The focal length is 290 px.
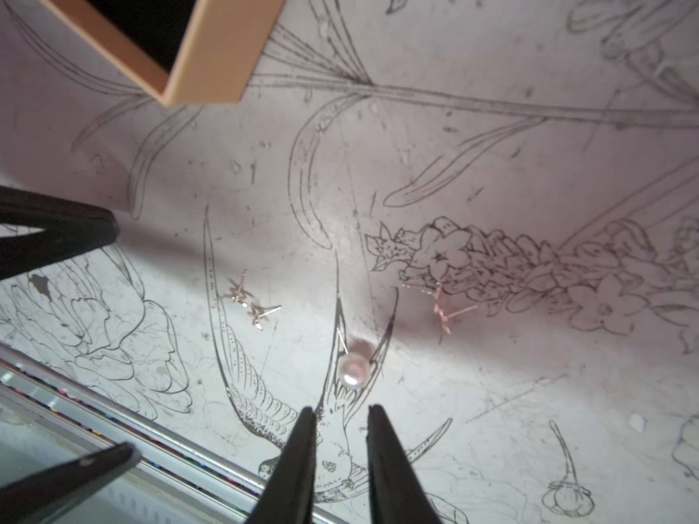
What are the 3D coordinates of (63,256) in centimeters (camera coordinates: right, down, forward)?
(-11.2, -0.2, 11.2)

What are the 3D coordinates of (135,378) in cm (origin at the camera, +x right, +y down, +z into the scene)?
(-13.0, 6.6, 17.5)

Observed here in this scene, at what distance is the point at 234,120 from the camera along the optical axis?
3.84 inches

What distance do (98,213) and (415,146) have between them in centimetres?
11.7

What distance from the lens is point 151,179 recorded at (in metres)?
0.114

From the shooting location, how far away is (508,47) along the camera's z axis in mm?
74

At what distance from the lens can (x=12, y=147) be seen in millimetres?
124

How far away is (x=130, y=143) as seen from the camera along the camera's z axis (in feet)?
0.361

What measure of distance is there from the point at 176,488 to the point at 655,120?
31.4 cm

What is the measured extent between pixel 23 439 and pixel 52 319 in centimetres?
16.7

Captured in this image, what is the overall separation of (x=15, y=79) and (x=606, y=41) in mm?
197

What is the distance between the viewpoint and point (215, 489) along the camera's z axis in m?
0.205

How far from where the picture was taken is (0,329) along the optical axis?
0.191m

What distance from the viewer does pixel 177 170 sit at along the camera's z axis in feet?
0.361

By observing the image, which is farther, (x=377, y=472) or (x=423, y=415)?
(x=423, y=415)

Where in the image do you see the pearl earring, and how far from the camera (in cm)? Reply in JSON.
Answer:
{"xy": [354, 369], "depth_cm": 12.8}

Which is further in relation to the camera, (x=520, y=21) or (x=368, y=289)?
(x=368, y=289)

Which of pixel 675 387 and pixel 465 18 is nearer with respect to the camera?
pixel 465 18
